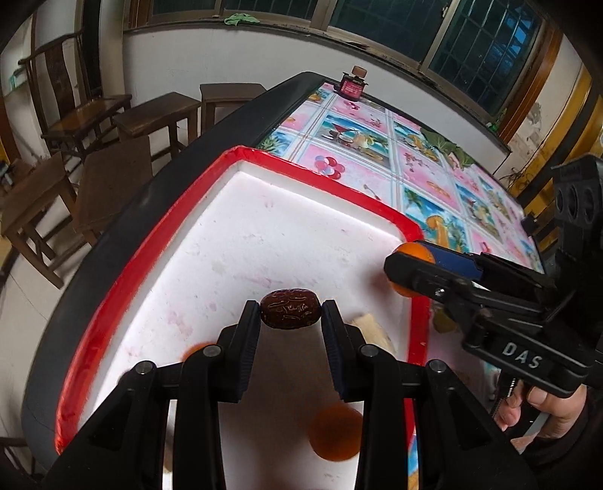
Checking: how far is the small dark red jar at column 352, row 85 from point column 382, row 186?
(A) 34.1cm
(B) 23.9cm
(A)
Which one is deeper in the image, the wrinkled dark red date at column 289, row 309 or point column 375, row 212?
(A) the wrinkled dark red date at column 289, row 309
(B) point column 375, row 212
(B)
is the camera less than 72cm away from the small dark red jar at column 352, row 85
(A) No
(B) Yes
(B)
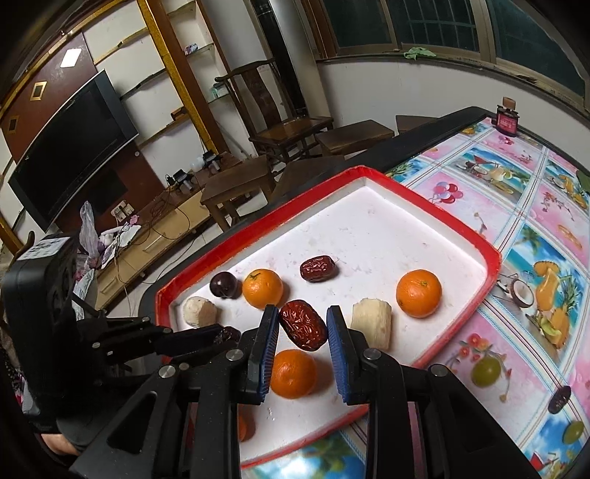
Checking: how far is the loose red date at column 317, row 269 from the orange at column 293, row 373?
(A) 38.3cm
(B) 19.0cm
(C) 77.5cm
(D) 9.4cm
(D)
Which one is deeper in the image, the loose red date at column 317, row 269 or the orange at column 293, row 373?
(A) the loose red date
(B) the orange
(A)
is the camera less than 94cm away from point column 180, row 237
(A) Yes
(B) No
(B)
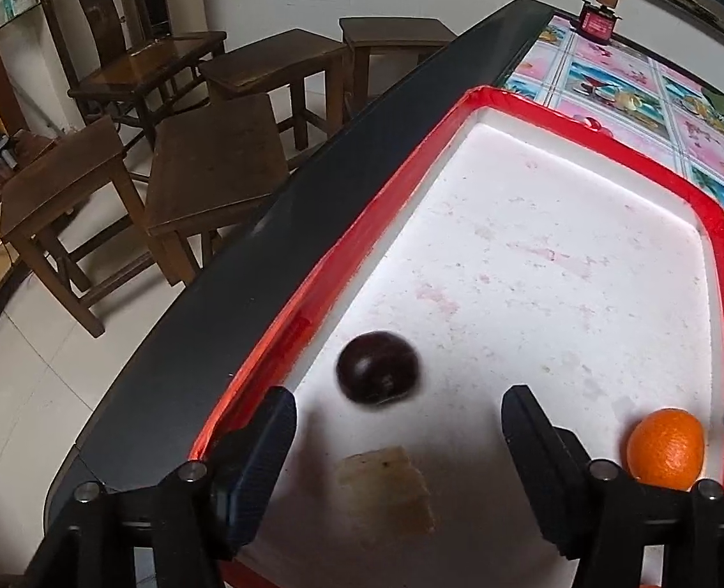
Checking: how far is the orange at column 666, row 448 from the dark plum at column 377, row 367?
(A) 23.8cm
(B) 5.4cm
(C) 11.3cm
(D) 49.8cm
(C)
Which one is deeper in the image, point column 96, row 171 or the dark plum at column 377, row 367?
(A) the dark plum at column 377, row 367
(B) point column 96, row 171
(B)
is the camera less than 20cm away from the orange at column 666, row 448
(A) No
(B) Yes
(B)
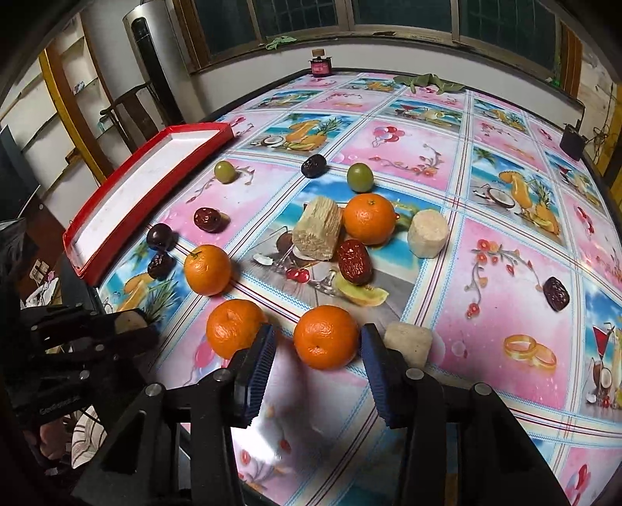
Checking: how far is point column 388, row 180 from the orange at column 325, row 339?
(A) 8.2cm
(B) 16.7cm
(B)
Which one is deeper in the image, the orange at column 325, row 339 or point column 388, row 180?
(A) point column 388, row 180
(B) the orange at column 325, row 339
(A)
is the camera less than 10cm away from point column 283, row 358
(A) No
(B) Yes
(A)
